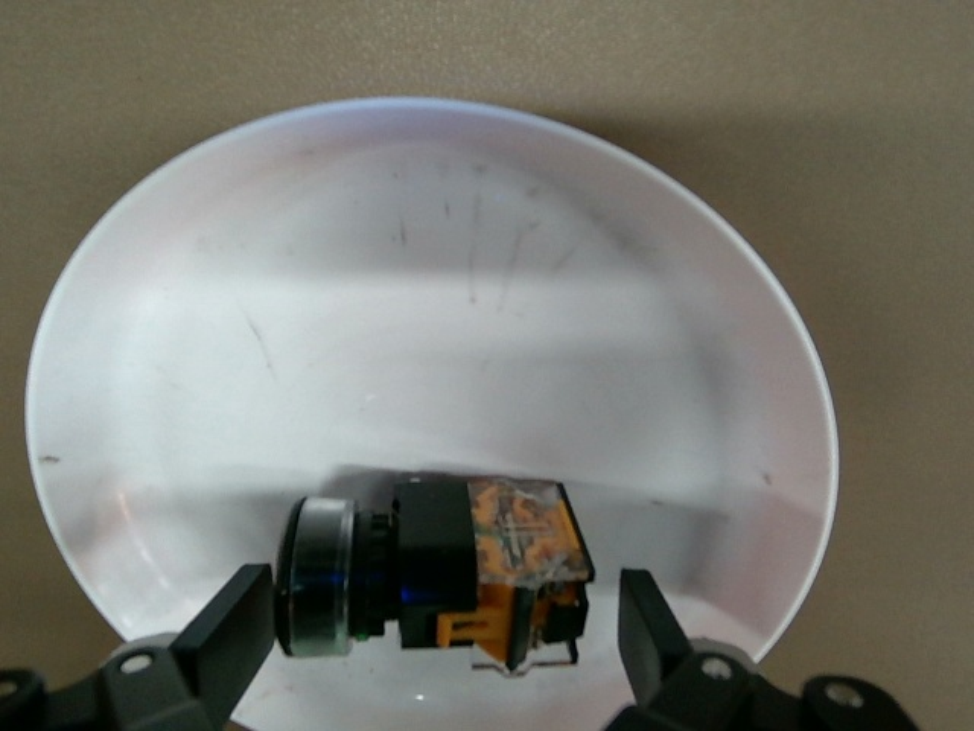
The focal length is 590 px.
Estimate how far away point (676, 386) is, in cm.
13.9
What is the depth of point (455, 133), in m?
0.111
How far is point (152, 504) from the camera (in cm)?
15.7
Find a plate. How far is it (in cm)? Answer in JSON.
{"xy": [353, 296], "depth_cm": 13.5}
